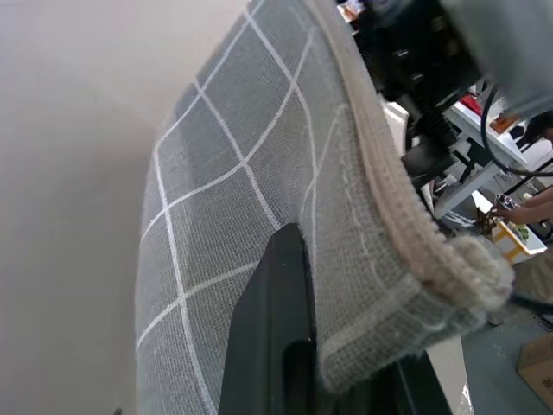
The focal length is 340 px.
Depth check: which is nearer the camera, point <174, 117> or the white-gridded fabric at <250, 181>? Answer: the white-gridded fabric at <250, 181>
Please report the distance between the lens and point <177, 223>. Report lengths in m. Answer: around 0.127 metres
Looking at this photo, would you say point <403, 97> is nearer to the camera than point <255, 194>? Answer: no
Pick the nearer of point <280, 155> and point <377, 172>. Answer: point <377, 172>
